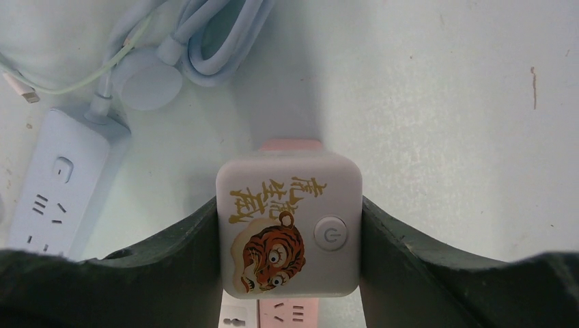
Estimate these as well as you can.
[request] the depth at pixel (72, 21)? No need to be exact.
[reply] 18 cm.
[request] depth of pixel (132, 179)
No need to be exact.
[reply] 22 cm.
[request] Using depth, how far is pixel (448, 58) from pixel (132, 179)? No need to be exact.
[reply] 23 cm.
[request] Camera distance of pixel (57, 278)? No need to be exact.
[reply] 4 cm.
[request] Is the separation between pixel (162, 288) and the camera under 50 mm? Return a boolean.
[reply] False
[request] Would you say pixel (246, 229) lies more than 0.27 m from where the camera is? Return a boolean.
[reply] False
